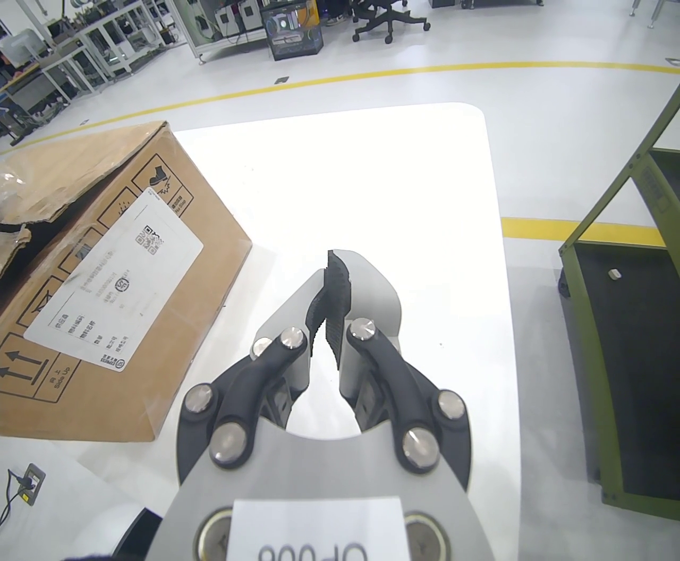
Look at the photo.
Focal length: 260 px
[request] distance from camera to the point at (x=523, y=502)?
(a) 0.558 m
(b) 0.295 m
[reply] (a)
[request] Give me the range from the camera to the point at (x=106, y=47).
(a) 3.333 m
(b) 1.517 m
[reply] (a)
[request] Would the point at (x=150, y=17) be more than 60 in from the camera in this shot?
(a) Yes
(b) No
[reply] (a)
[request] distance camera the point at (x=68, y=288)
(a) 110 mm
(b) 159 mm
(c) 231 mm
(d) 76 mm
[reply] (b)
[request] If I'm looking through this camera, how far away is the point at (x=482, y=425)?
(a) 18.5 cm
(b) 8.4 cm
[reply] (a)
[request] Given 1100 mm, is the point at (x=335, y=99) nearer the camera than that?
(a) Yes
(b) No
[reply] (b)
